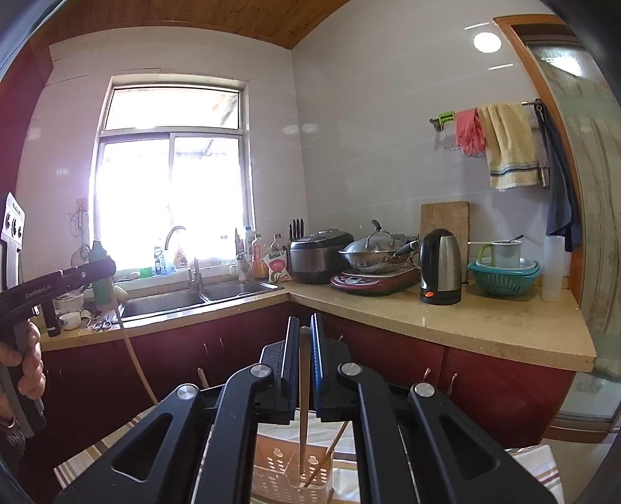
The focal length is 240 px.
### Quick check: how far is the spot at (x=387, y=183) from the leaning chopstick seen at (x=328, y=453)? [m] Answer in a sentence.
The vector from the spot at (x=387, y=183) to the leaning chopstick seen at (x=328, y=453) has a length of 1.264 m.

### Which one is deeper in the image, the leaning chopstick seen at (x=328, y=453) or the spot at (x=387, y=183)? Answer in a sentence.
Of the spot at (x=387, y=183) and the leaning chopstick seen at (x=328, y=453), the one farther from the camera is the spot at (x=387, y=183).

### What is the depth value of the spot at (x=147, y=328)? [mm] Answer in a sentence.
The spot at (x=147, y=328) appears at a camera distance of 702 mm.

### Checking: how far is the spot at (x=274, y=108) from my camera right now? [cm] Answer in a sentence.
The camera sees the spot at (x=274, y=108) at a depth of 162.2 cm.

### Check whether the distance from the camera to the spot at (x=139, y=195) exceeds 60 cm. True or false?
true

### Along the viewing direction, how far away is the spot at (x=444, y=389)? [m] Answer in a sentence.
Seen from the camera, the spot at (x=444, y=389) lies at a depth of 0.492 m.

